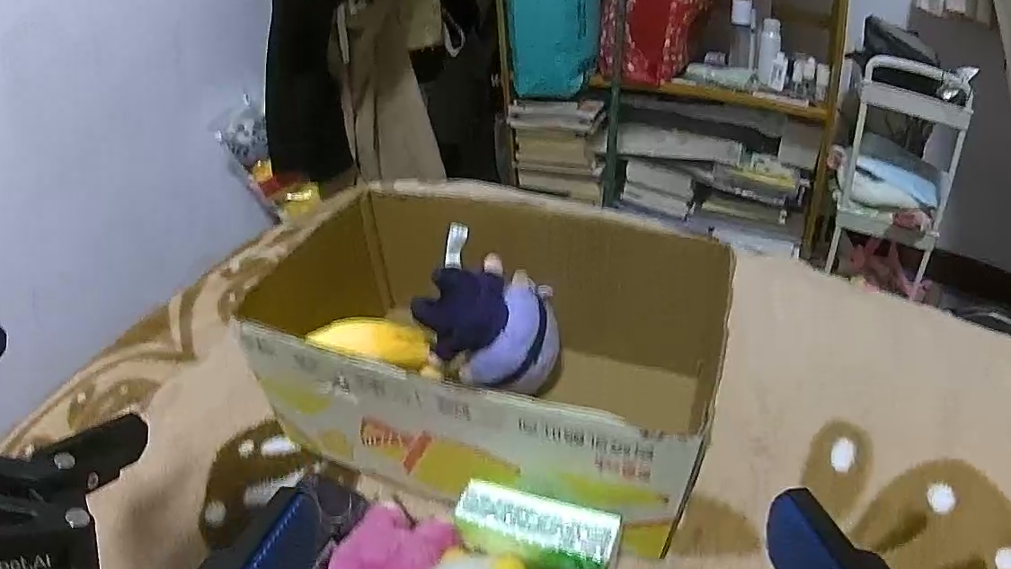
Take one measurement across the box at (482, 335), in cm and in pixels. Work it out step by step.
Actual size ~ 18.6 cm
Endpoints: (439, 498), (520, 192)
Size in the image = sqrt((520 - 439)**2 + (498 - 192)**2) = 317 px
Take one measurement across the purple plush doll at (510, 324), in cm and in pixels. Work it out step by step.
Actual size ~ 7.6 cm
Endpoints: (432, 344), (553, 314)
Size in the image = sqrt((553 - 432)**2 + (344 - 314)**2) = 125 px
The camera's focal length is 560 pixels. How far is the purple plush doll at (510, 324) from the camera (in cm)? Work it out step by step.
Depth = focal length * actual size / size in the image = 560 * 7.6 / 125 = 34.0 cm
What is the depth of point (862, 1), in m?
0.908
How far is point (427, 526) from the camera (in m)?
0.270
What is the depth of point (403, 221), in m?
0.363
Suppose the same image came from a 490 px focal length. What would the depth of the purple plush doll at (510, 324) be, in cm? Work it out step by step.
Depth = focal length * actual size / size in the image = 490 * 7.6 / 125 = 29.8 cm
